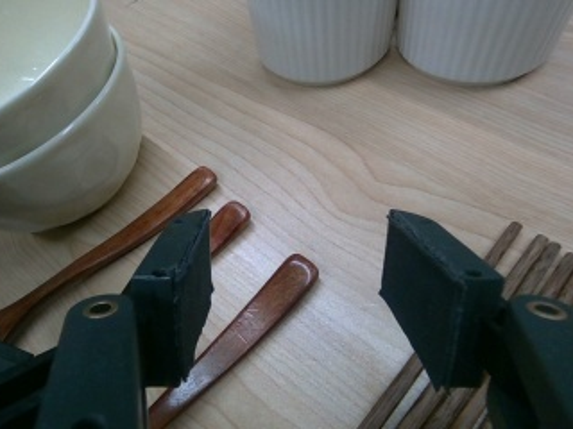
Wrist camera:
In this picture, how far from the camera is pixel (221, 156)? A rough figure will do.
22 centimeters
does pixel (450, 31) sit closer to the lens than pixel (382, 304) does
No
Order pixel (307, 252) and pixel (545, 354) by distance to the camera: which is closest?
Pixel (545, 354)
